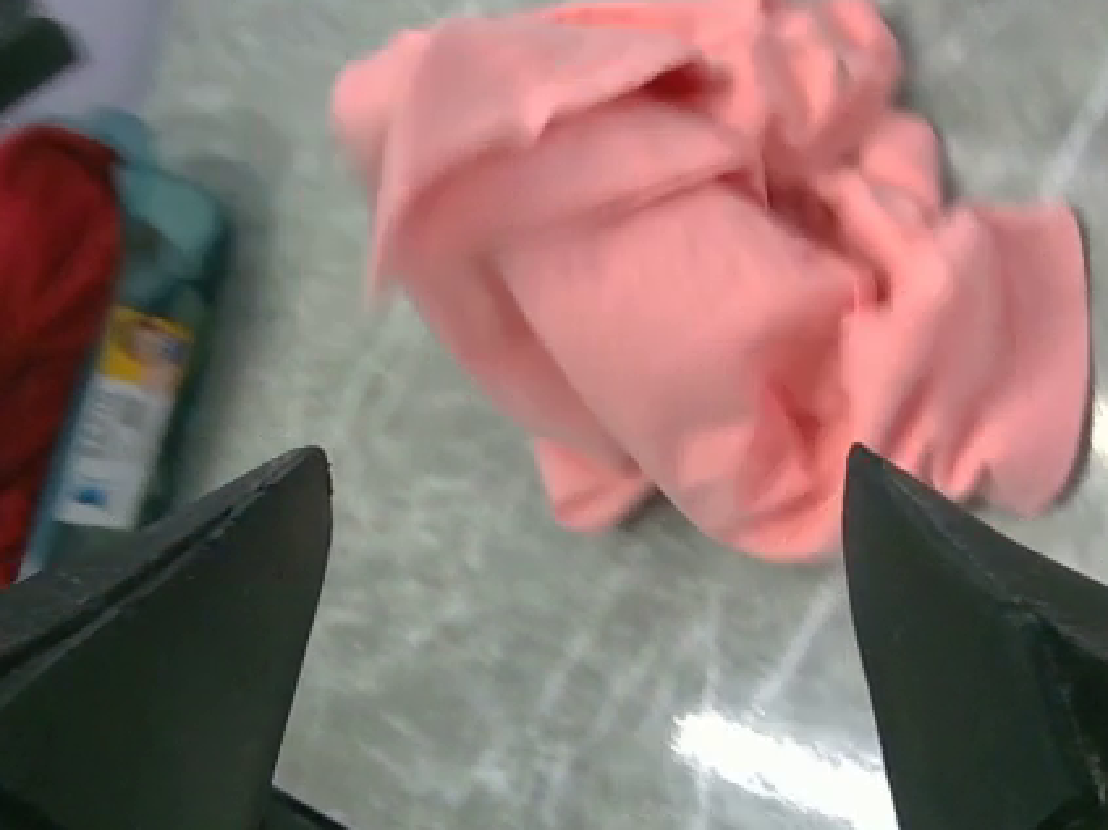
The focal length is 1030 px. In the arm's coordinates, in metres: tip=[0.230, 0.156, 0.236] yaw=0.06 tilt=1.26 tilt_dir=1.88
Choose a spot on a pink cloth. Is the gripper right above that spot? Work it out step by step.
Pink cloth: pixel (664, 221)
Where the gripper would land: (1059, 577)
Error right in the image ≈ -0.083 m
Error up in the image ≈ 0.111 m
Image right, in the arm's axes = (cos(yaw), sin(yaw)) = (cos(0.06), sin(0.06)) = (0.998, 0.060)
Image up, in the arm's axes = (-sin(yaw), cos(yaw)) = (-0.060, 0.998)
Move = error right × image right + error up × image up = -0.083 × (0.998, 0.060) + 0.111 × (-0.060, 0.998) = (-0.089, 0.106) m
Goal = tip + move = (0.230, 0.156) + (-0.089, 0.106) = (0.141, 0.262) m
Distance to move = √((-0.089)² + 0.106²) = 0.138 m
Lined up (within 0.02 m)? 0.138 ≥ 0.02, so no
